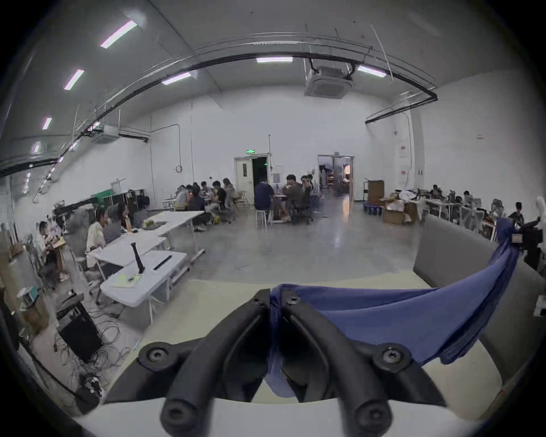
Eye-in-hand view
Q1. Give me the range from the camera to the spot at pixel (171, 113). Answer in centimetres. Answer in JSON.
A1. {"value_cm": 569.3}

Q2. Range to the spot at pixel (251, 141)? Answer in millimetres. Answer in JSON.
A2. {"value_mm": 6168}

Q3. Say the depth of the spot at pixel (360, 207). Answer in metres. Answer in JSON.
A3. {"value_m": 5.928}

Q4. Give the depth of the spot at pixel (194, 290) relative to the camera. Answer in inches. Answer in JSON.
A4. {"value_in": 41.7}

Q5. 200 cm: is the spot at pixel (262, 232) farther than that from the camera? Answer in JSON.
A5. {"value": true}

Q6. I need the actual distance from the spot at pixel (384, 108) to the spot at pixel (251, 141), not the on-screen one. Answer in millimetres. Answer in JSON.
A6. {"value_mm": 6471}

